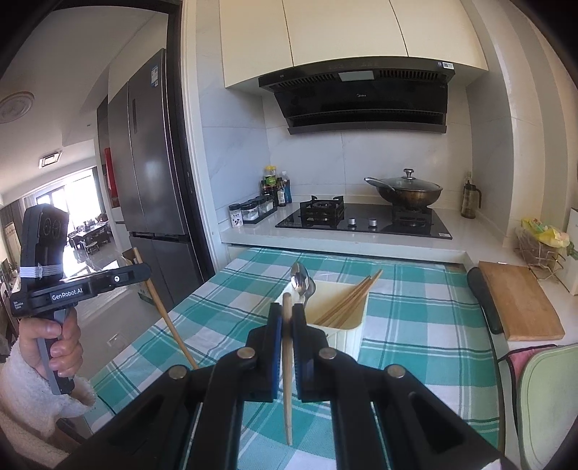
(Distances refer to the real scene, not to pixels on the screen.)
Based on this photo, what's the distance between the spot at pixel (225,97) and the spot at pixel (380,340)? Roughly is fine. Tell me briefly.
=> Estimated: 1185 millimetres.
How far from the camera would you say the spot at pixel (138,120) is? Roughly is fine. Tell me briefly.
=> Close to 883 millimetres.
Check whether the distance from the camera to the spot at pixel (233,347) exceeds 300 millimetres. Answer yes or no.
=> Yes
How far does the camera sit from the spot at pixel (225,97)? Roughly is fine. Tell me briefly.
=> Close to 893 millimetres.
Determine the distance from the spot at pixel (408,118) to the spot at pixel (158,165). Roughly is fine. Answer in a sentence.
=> My estimate is 1275 millimetres.
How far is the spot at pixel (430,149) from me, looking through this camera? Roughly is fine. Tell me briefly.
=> Close to 922 millimetres.
